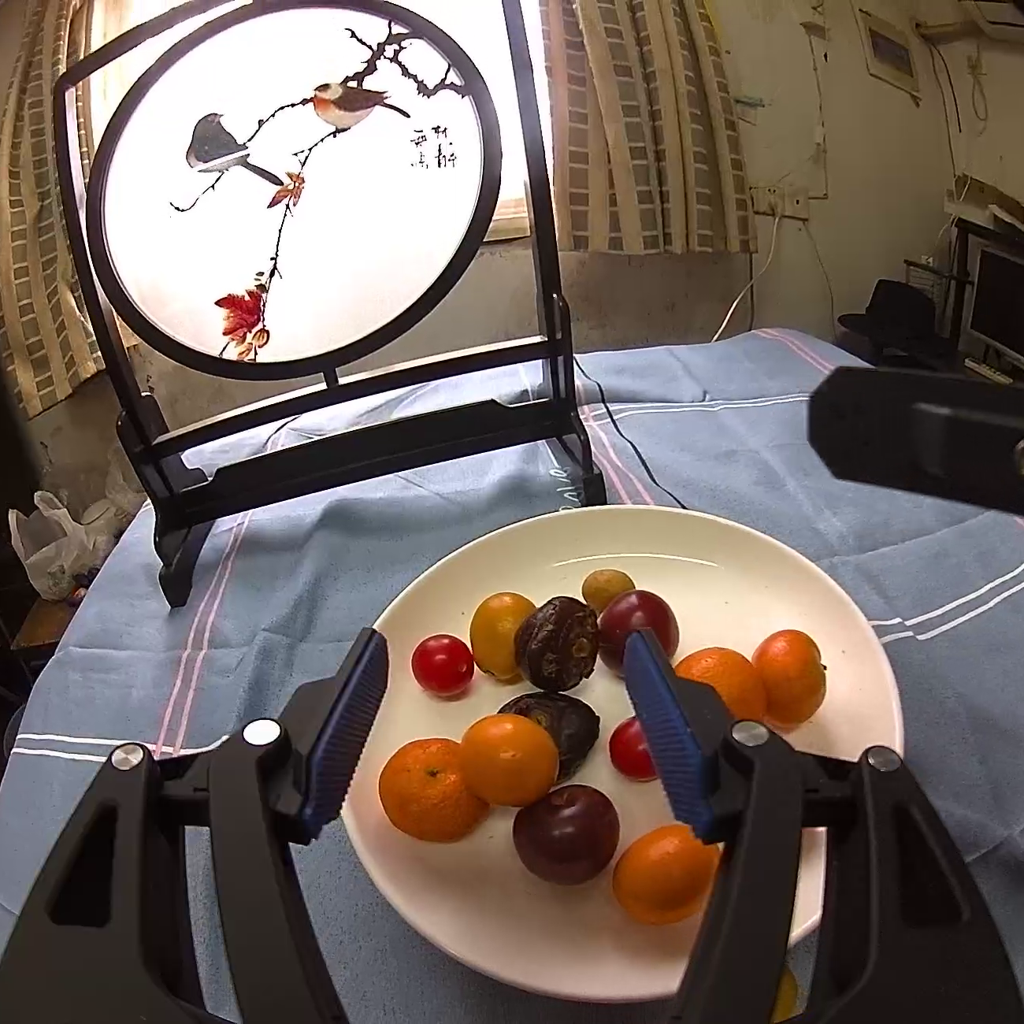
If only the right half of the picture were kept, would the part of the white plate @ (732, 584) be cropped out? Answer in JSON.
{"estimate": "no"}
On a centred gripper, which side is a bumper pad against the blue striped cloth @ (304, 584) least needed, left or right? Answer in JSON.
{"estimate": "right"}
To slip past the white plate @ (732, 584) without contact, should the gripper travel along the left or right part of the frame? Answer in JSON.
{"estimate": "left"}
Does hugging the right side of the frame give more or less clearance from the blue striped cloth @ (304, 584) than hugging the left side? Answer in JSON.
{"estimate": "more"}
